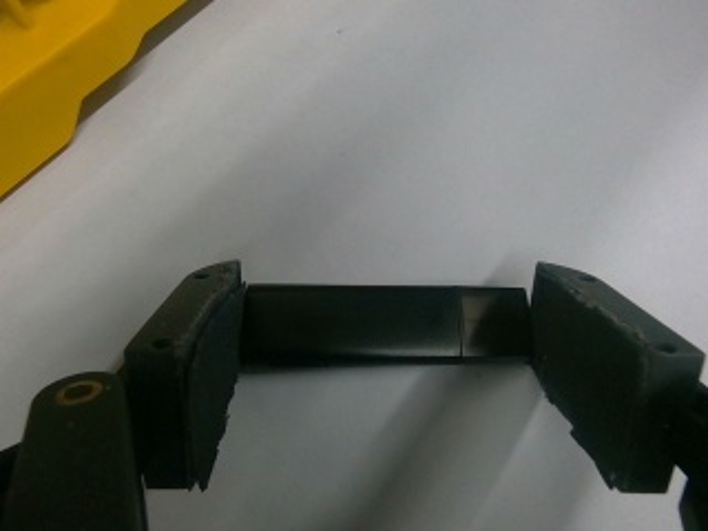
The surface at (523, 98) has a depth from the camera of 139mm.
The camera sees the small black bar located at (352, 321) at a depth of 89mm.
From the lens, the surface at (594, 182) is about 129mm away.
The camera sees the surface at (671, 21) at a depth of 153mm.
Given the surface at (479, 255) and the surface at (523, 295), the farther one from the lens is the surface at (479, 255).
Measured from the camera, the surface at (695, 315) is 116mm away.
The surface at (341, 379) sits 108mm from the camera.
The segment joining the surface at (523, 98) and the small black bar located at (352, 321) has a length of 92mm.
